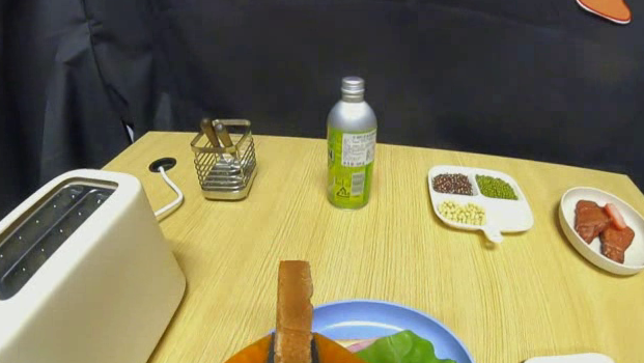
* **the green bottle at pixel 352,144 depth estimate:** 42.3 cm
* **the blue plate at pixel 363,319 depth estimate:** 30.1 cm
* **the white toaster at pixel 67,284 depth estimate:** 16.4 cm
